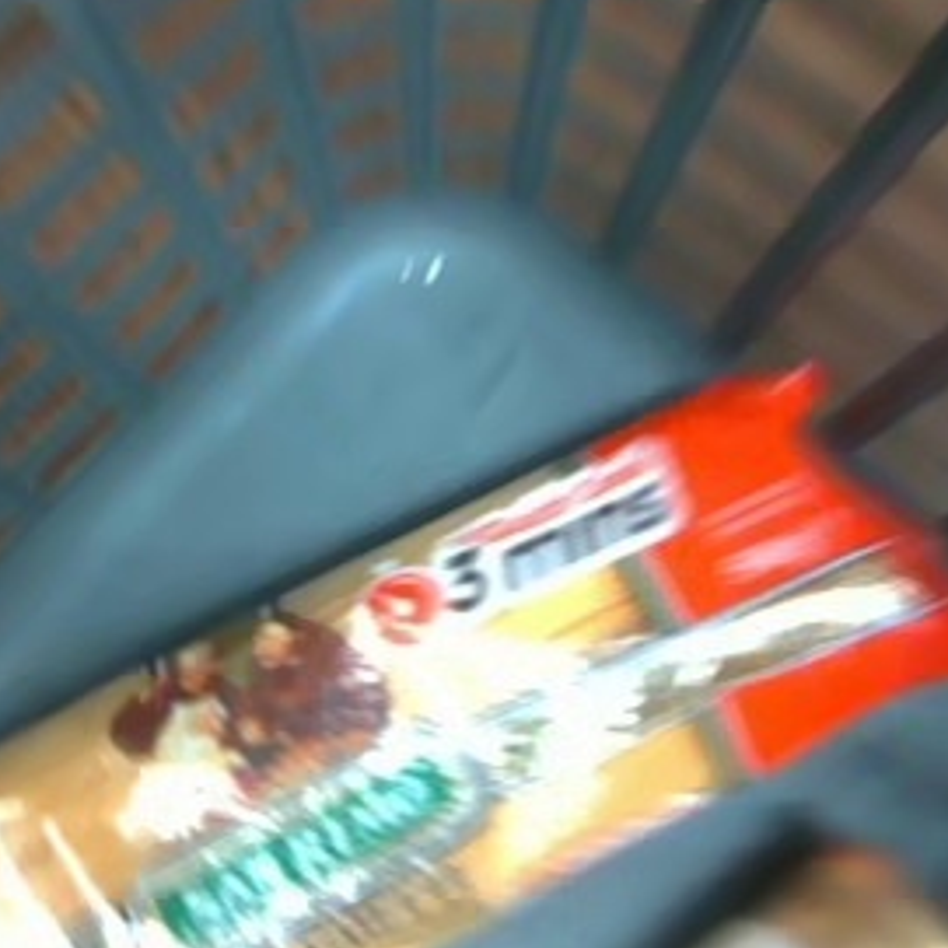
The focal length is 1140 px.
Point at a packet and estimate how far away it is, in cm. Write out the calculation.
Pixel: (281, 809)
Edge pixels: (286, 594), (442, 942)
Size in pixels = sqrt((442 - 286)^2 + (942 - 594)^2) = 381 px
Real size ≈ 8.2 cm
Depth = focal length * real size / size in pixels = 1140 * 8.2 / 381 = 24.5 cm
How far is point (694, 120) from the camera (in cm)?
22.5
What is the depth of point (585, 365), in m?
0.30
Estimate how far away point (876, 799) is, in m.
0.27
